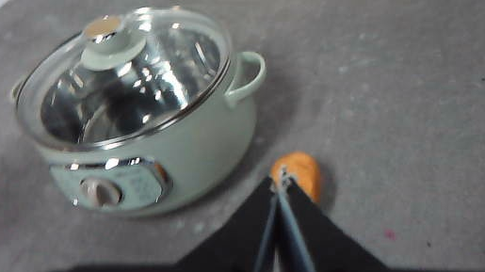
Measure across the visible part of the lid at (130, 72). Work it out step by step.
Real size ≈ 23.4 cm
Edge pixels: (18, 118), (225, 34)
Apparent size = √((225 − 18)² + (118 − 34)²) = 223 px
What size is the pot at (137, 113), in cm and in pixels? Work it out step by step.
Real size ≈ 22.6 cm
Edge pixels: (55, 178), (231, 44)
Apparent size = √((231 − 55)² + (178 − 44)²) = 221 px
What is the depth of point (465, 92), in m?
0.542
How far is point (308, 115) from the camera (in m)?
0.564
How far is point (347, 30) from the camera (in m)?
0.683
